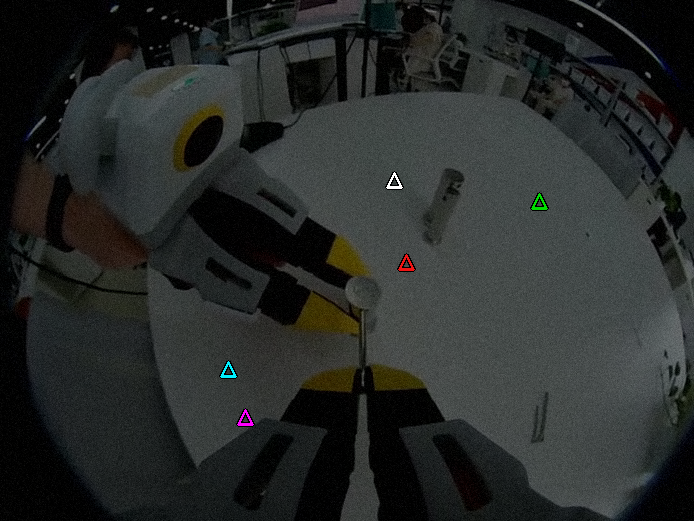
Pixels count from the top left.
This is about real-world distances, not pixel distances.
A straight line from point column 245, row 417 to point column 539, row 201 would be 439 millimeters long.
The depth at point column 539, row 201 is 259 millimeters.
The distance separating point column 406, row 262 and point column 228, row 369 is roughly 181 millimeters.
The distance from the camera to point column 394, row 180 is 257 millimeters.
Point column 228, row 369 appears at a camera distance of 152 millimeters.
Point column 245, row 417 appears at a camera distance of 134 millimeters.
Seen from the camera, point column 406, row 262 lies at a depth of 203 millimeters.
